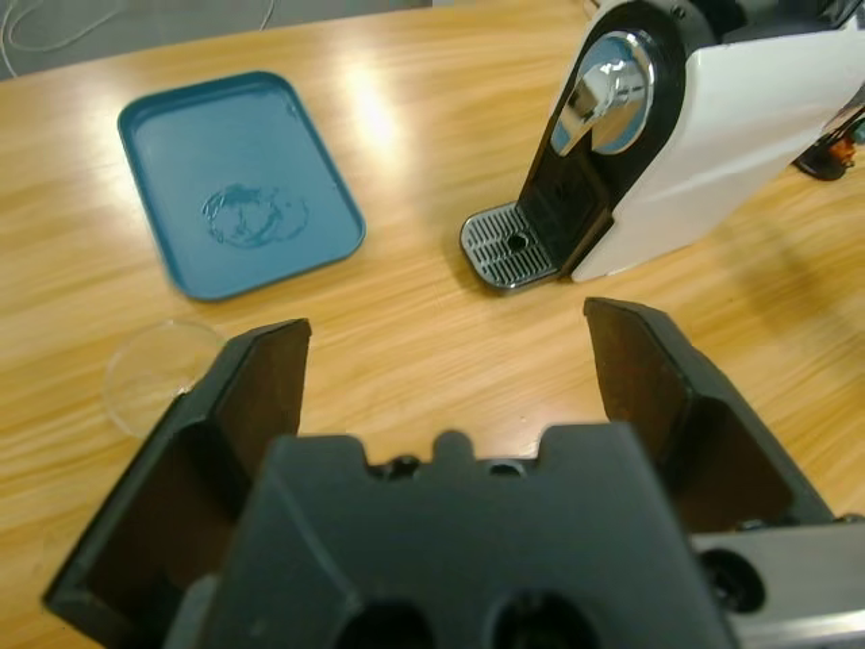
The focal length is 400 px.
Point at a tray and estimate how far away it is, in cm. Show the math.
Position in the image: (237, 183)
Edges: (146, 212), (324, 149)
Apparent size = sqrt((324 - 146)**2 + (212 - 149)**2) = 189 px
Physical size ~ 17.2 cm
Distance = focal length * physical size / apparent size = 400 * 17.2 / 189 = 36.4 cm
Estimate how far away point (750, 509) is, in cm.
6.6
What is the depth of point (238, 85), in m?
0.412
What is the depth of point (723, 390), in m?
0.074
